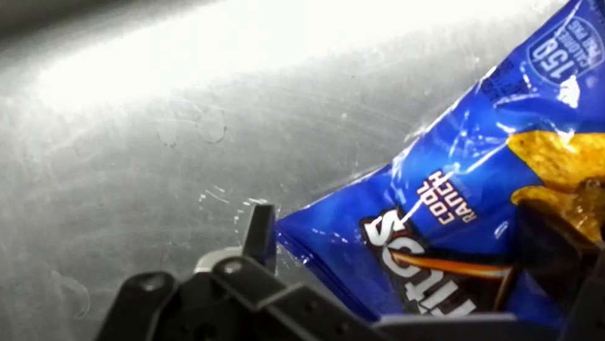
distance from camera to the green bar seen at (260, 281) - no green bar in view
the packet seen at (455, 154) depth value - 6.2 inches
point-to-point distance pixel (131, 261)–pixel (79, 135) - 2.8 inches
